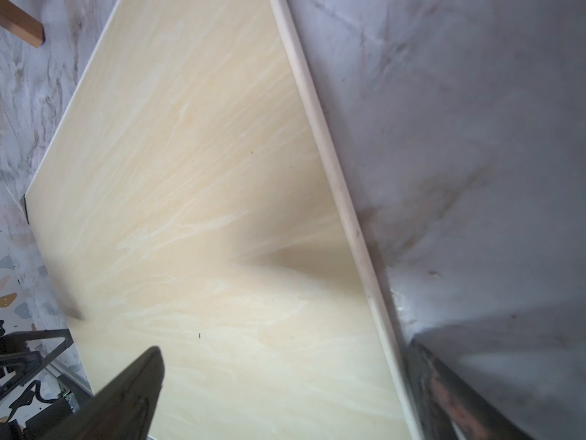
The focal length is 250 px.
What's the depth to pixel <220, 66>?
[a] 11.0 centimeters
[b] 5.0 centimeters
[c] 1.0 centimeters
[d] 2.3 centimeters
a
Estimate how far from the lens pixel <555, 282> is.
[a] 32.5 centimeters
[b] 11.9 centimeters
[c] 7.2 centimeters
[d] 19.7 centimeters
c
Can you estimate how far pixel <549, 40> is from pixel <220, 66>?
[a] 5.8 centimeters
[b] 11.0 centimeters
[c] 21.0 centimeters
b
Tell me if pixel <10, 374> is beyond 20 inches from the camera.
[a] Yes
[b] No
b
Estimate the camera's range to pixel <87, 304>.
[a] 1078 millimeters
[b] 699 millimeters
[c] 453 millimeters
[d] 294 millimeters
d
